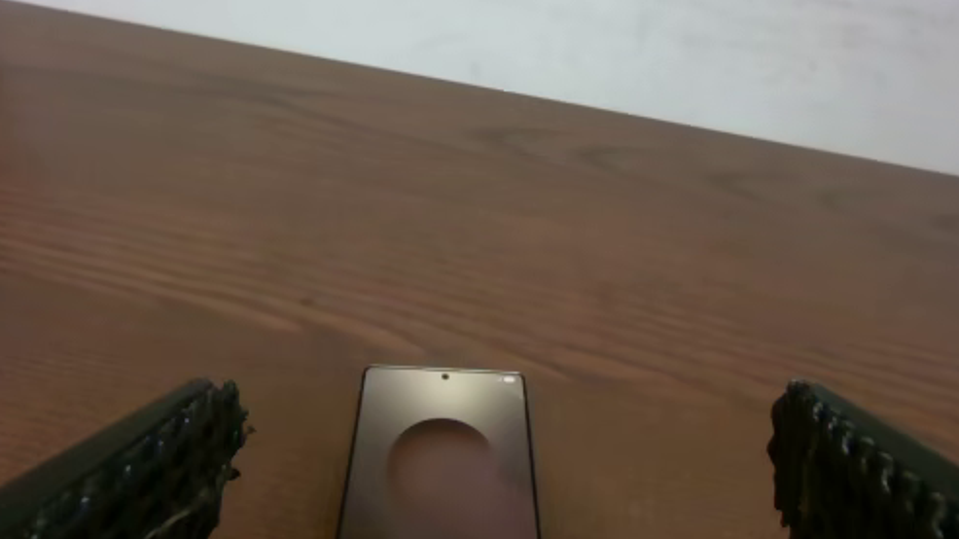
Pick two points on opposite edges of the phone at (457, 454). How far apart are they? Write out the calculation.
Physical size ≈ 7.8 cm
Opposite edges: (351, 454), (532, 454)
Size in pixels = 532 - 351 = 181 px
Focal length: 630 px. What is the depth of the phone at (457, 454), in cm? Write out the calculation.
Depth = focal length · physical size / size in pixels = 630 · 7.8 / 181 = 27.1 cm
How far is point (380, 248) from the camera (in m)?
0.38
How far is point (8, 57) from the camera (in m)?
0.51
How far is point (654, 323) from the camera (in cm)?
36.7
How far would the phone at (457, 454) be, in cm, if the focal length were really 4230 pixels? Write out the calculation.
Depth = focal length · physical size / size in pixels = 4230 · 7.8 / 181 = 182.3 cm
